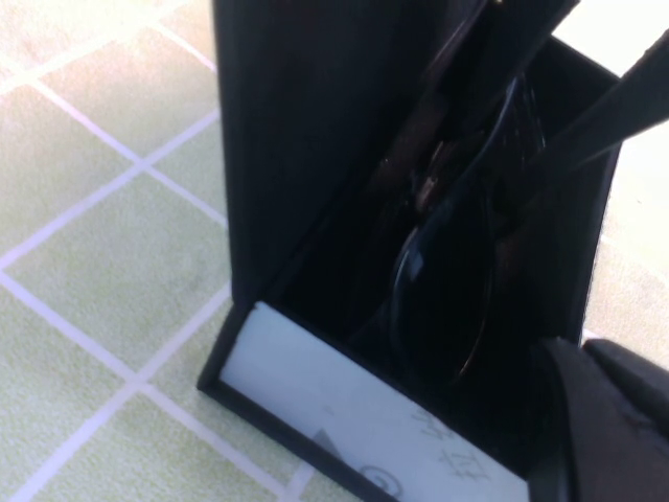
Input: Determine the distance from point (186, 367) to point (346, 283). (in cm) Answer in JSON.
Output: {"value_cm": 4.3}
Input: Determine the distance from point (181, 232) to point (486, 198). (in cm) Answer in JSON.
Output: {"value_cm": 8.5}
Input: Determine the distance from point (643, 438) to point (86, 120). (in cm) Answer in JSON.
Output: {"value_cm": 15.8}
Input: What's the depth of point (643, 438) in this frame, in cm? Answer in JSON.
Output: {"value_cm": 7.7}
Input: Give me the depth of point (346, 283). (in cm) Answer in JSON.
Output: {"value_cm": 15.8}
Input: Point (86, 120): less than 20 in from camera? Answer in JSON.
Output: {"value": true}
